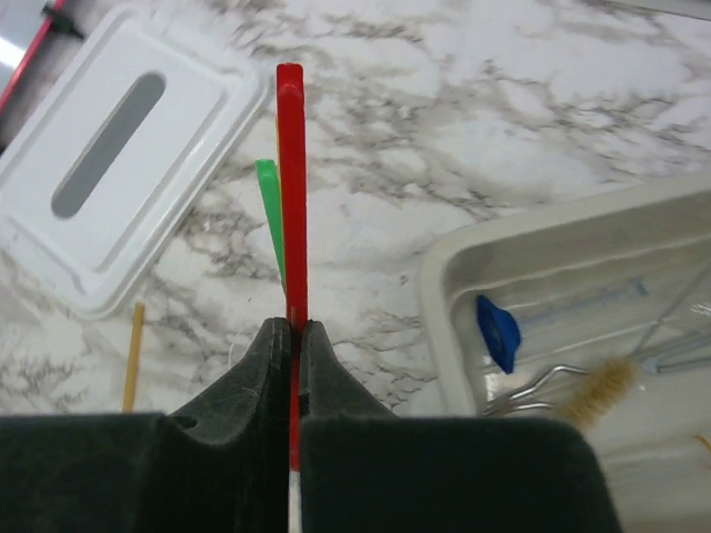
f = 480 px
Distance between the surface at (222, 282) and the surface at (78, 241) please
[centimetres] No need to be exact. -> 15 centimetres
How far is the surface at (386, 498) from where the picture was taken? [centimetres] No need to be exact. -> 3 centimetres
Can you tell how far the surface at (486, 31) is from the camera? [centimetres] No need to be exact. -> 44 centimetres
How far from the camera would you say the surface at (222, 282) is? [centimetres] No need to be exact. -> 42 centimetres
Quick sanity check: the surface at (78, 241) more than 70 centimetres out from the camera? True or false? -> false
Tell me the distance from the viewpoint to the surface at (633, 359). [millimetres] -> 358 millimetres
